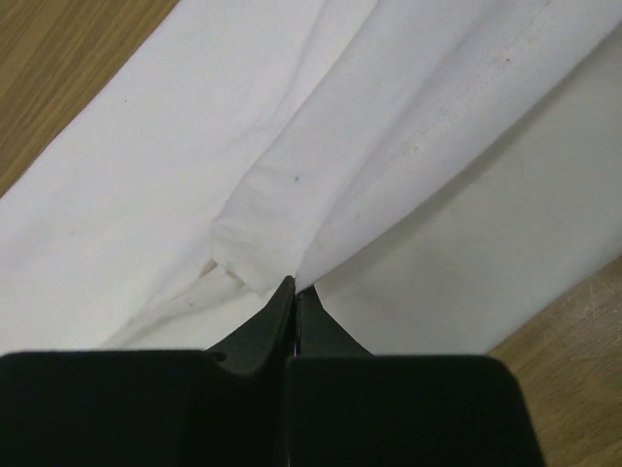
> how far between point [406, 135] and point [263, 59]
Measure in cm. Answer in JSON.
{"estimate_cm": 9.2}
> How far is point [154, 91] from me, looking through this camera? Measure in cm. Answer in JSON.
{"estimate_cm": 20.4}
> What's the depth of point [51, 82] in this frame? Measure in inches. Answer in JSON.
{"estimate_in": 9.2}
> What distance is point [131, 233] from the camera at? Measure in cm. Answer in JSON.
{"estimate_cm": 21.0}
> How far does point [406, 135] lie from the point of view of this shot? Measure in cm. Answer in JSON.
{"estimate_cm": 13.8}
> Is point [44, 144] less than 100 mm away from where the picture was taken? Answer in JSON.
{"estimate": false}
